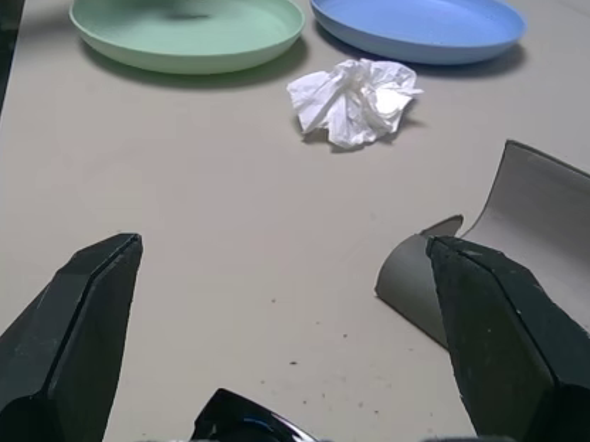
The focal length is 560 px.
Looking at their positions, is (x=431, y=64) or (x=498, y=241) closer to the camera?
(x=498, y=241)

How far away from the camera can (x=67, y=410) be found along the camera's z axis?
0.258 feet

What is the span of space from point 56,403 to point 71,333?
0.040ft

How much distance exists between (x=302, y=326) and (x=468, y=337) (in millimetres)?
121

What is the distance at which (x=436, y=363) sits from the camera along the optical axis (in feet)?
0.720

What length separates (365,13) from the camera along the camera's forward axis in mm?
533

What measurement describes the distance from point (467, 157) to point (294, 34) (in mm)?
163

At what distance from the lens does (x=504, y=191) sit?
281 mm

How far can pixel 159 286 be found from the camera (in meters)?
0.226

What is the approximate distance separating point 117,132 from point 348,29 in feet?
0.752

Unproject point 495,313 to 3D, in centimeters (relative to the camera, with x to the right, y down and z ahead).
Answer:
(3.3, 1.5, 9.9)

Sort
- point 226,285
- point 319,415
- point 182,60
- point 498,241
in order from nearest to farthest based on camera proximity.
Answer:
point 319,415, point 226,285, point 498,241, point 182,60

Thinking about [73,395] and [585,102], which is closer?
[73,395]

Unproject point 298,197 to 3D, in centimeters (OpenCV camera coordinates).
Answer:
(0.1, -1.2, 29.0)

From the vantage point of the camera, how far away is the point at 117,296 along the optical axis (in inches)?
4.06

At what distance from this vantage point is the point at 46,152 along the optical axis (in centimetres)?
28.8

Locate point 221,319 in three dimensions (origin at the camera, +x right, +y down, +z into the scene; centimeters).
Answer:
(-2.9, 3.8, 21.8)

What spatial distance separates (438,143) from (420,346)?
0.170 metres

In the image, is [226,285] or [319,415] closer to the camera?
[319,415]

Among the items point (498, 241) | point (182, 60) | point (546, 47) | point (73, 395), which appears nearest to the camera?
point (73, 395)

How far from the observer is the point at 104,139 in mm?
306

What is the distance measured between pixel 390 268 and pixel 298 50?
0.870 ft

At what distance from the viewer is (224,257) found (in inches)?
9.71
